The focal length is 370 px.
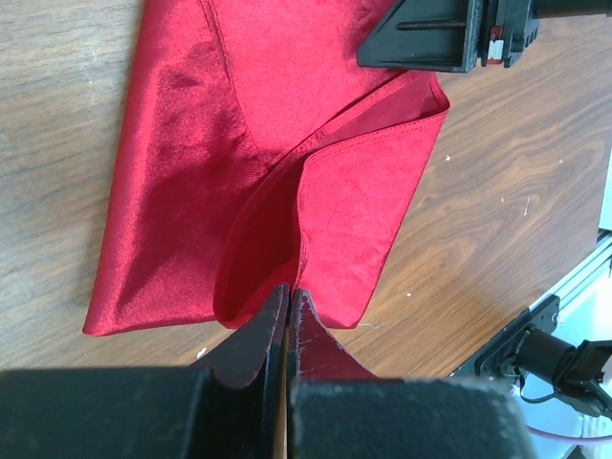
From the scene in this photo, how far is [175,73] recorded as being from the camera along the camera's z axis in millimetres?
195

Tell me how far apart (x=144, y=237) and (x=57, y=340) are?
3.23 inches

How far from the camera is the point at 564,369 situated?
0.481 metres

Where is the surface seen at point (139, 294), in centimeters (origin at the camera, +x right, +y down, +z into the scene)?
(-9.6, 3.4, 20.6)

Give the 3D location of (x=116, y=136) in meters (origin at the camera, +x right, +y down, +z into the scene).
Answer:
(-0.106, -0.052, 0.200)

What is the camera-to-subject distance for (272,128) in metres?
0.243

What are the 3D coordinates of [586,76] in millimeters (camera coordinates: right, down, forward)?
(340, -193, 457)

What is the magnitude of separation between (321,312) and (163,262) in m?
0.129

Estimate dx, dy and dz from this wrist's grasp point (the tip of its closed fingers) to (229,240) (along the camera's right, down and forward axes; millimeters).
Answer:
(-44, -19, 88)

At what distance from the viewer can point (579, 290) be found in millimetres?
646

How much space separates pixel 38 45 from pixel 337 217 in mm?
197

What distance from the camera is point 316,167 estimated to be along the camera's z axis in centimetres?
26.2

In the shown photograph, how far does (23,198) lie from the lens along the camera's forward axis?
0.185 metres

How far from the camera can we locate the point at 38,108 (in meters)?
0.179

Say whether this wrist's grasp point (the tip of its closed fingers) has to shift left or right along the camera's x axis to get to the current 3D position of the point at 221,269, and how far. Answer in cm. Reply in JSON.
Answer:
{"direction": "left", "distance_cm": 4.9}

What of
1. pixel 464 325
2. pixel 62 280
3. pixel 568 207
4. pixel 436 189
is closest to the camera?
pixel 62 280

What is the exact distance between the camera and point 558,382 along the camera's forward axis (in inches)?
18.81

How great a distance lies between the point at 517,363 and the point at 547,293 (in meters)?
0.127

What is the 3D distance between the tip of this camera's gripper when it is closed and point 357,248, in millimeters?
155

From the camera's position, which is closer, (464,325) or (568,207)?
(464,325)

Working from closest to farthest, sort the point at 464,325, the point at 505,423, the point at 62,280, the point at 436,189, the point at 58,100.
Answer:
the point at 505,423 → the point at 58,100 → the point at 62,280 → the point at 436,189 → the point at 464,325

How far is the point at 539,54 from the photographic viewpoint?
1.278 ft

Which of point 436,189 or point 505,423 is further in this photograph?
point 436,189

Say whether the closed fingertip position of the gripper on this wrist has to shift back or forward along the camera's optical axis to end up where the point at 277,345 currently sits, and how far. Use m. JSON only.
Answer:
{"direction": "back", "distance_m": 0.060}

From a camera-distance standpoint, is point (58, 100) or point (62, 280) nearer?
point (58, 100)

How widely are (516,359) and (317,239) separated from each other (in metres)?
0.425

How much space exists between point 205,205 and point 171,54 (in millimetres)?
83
